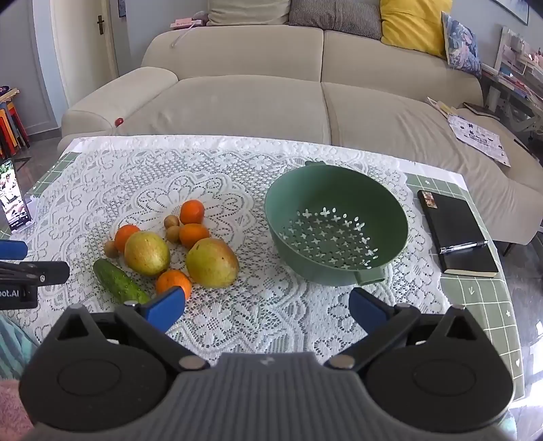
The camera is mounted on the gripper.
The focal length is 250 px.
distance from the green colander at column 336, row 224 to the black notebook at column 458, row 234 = 25.1 centimeters
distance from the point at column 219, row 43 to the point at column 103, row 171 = 95.2 centimeters
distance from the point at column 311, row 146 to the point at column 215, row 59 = 88.8 centimeters
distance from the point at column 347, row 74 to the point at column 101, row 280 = 126.4 centimeters
